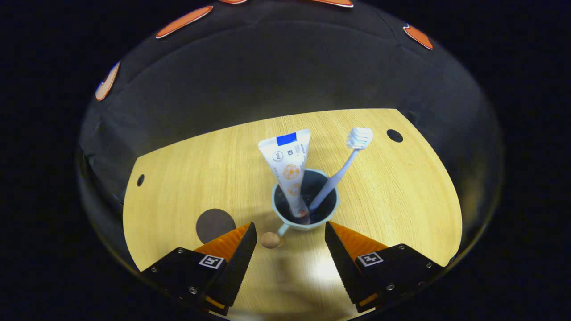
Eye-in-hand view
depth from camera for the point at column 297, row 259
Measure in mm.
190
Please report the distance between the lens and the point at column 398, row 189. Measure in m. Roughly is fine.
0.23
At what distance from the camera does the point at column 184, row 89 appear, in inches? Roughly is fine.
9
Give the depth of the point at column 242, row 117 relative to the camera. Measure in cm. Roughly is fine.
36
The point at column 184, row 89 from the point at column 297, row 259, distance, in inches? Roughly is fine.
18
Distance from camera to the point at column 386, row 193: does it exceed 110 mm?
yep
